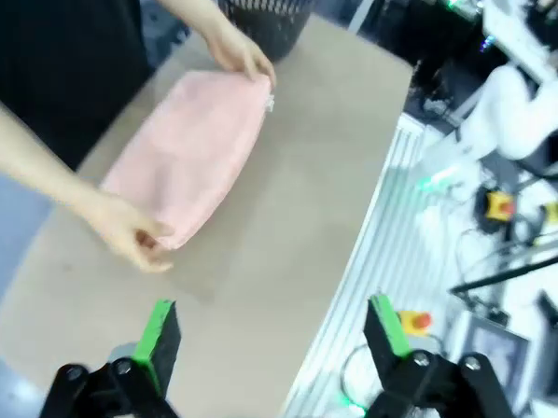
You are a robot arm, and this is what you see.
Input: Does the point at [415, 240] fall at a range of less than 130 centimeters from the camera?
Output: yes
Input: Does the point at [449, 218] fall at a range of less than 50 centimeters from the camera?
Output: no
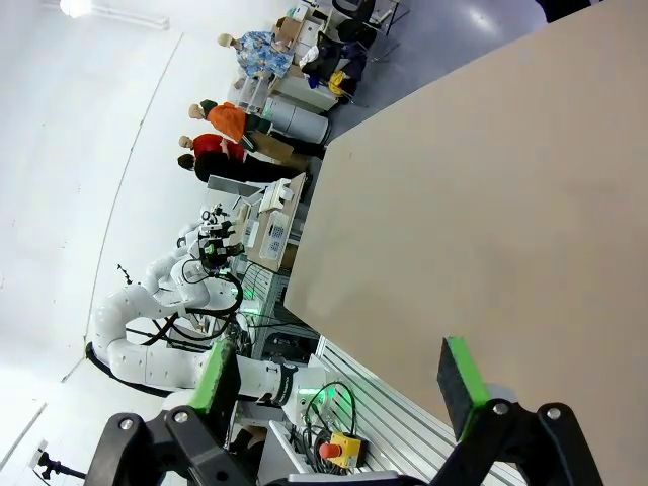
Input: Does the point at [100, 152] fall at a range of less than 200 centimeters from the camera?
Output: no
Input: Does the point at [175, 113] fall at a range of less than 200 centimeters from the camera?
Output: no
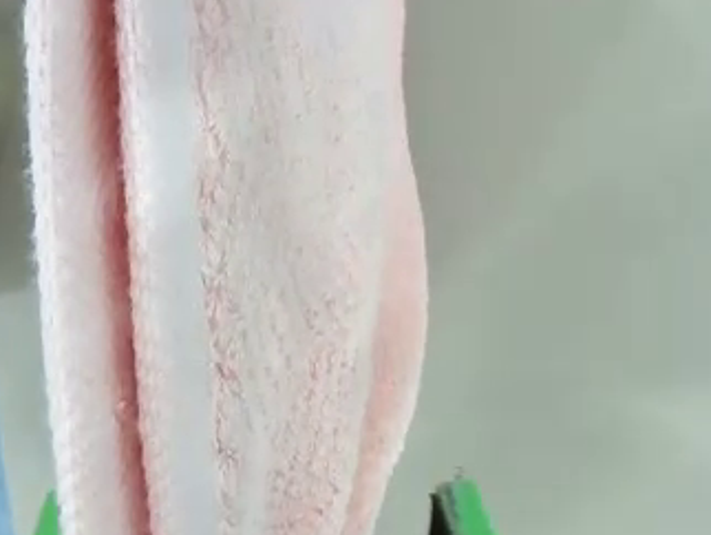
Input: Does the point at [548, 124] fall at a range of less than 80 centimeters from the camera?
Output: yes
Input: Does the point at [612, 295] fall at a range of less than 100 centimeters from the camera?
Output: yes
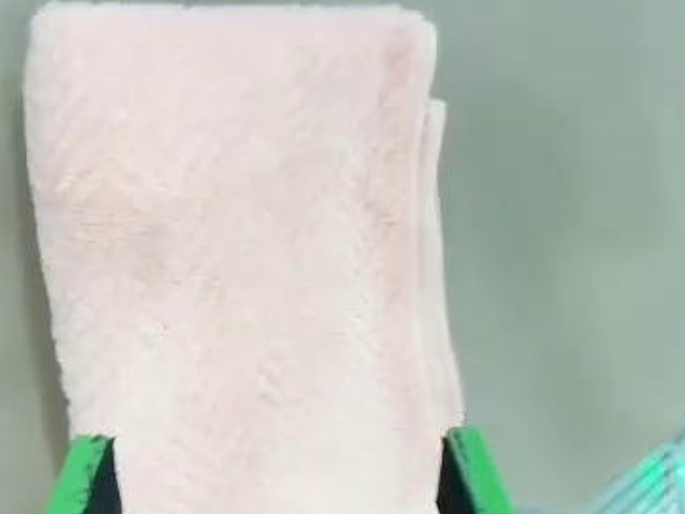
Input: Does the point at [287, 19] fall at a range of less than 13 centimeters from the camera?
Output: no
Input: Does the point at [684, 469] fall at a range of less than 40 centimeters from the camera?
Output: no
